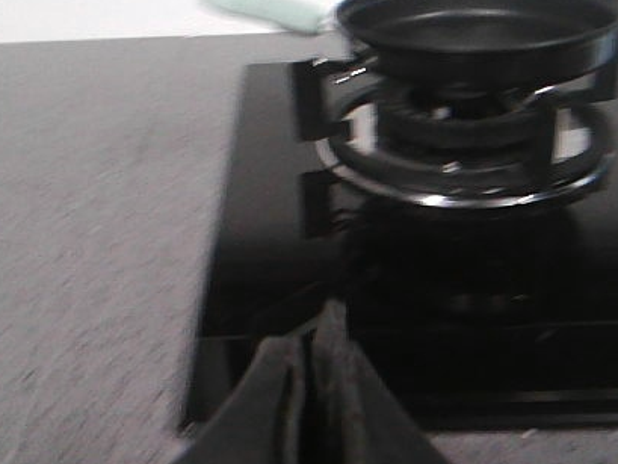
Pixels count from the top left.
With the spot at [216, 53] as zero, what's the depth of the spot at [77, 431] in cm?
-37.7
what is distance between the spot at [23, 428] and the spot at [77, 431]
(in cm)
2.1
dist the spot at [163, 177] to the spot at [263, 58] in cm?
22.7
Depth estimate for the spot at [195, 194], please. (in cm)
43.6
